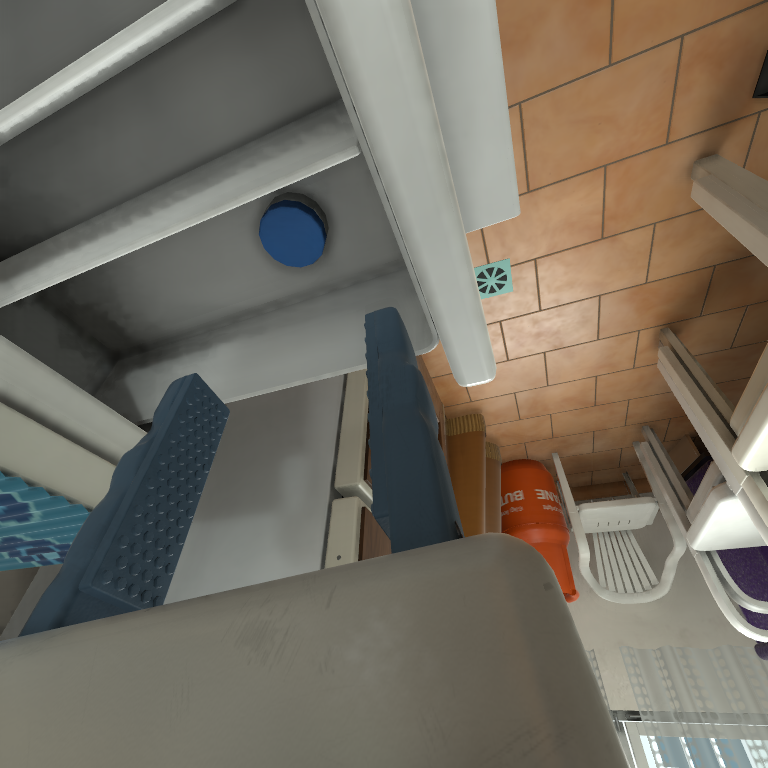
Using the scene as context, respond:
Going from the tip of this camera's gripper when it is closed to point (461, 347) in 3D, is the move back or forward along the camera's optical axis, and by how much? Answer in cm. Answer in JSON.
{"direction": "forward", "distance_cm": 2.4}

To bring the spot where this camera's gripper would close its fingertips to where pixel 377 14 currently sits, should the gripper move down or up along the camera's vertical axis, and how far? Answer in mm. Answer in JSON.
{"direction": "up", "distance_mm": 66}

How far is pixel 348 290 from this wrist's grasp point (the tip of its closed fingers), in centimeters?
10.5

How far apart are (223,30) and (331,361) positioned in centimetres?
13.9

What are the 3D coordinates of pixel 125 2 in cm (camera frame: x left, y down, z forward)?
(9.8, -14.4, 14.5)

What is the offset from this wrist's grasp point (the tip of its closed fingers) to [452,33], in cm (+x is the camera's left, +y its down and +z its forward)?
(-2.7, -10.3, -0.6)

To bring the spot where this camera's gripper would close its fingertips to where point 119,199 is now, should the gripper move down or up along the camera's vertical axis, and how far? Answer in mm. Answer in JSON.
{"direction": "up", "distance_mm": 81}

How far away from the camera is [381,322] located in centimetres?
12.1

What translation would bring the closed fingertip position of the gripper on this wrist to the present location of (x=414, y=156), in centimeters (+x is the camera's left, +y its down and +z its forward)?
(-1.2, -4.7, -3.0)

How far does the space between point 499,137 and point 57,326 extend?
29.3cm

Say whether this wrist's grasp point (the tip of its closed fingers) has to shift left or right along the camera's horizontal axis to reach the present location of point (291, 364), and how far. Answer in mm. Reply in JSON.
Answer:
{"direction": "left", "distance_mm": 46}

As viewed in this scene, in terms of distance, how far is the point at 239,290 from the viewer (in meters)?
0.242

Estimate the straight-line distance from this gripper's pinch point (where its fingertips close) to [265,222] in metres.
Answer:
0.101

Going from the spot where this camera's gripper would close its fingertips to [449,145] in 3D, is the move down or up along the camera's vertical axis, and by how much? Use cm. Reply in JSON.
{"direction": "up", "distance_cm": 8.1}

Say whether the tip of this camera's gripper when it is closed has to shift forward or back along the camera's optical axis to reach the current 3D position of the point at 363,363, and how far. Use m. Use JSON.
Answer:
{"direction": "forward", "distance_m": 0.048}

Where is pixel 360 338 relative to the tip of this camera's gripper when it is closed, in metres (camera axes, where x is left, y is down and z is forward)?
(0.008, -0.008, 0.061)

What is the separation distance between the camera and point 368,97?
96mm

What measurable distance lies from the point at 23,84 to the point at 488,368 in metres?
0.235

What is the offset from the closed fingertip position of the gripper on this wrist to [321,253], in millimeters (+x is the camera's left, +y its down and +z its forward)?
(29, -53, 67)

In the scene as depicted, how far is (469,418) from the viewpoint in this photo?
1.522m
